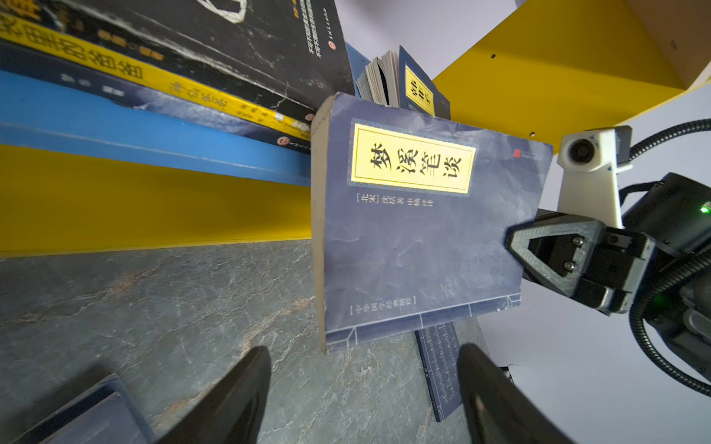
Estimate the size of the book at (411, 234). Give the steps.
Real size ~ 13.2 cm
Opposite edges: (389, 335), (437, 118)
Size in pixels = sqrt((437 - 389)**2 + (335 - 118)**2) = 222 px
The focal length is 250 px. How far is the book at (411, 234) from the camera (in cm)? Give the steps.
Distance from the camera = focal length * real size / size in pixels = 250 * 13.2 / 222 = 14.9 cm
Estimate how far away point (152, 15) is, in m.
0.093
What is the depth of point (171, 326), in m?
0.210
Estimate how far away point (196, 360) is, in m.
0.213
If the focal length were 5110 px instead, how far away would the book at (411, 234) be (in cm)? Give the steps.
Distance from the camera = focal length * real size / size in pixels = 5110 * 13.2 / 222 = 303.8 cm
